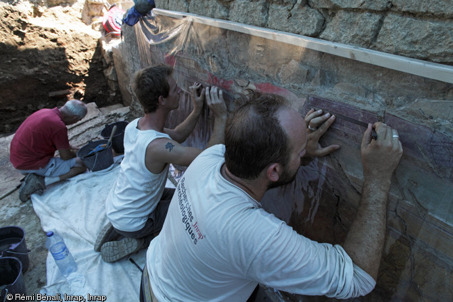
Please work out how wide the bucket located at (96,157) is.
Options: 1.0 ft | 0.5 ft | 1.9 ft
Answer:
1.0 ft
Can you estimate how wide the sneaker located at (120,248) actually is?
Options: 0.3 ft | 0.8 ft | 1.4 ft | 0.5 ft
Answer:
0.3 ft
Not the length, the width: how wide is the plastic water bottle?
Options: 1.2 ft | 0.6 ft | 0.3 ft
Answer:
0.3 ft
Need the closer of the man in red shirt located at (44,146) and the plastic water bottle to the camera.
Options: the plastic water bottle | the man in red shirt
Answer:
the plastic water bottle
